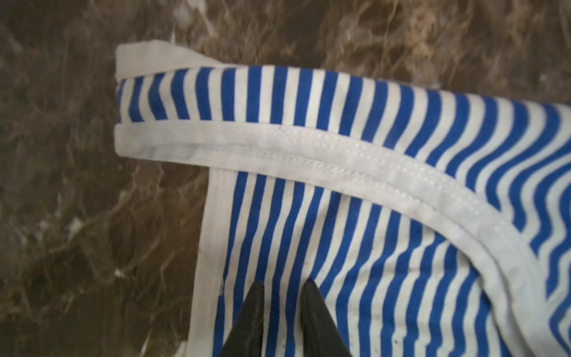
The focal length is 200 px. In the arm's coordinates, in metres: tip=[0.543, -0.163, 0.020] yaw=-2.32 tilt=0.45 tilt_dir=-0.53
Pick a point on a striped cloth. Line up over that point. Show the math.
Striped cloth: at (411, 300)
Going straight down, the gripper lands at: (283, 289)
Offset right in the picture ≈ 0.059 m
Offset up in the picture ≈ -0.003 m
Picture right, in the arm's axes = (cos(yaw), sin(yaw)) = (cos(-2.32), sin(-2.32)) = (-0.681, -0.732)
Picture up, in the arm's axes = (-sin(yaw), cos(yaw)) = (0.732, -0.681)
Move = offset right * picture right + offset up * picture up = 0.059 * (-0.681, -0.732) + (-0.003) * (0.732, -0.681) = (-0.042, -0.041) m
New position = tip + move = (0.543, -0.163) + (-0.042, -0.041) = (0.501, -0.204) m
Distance to move = sqrt((-0.042)^2 + (-0.041)^2) = 0.059 m
Lined up before the move (within 0.02 m)? 0.059 >= 0.02, so no
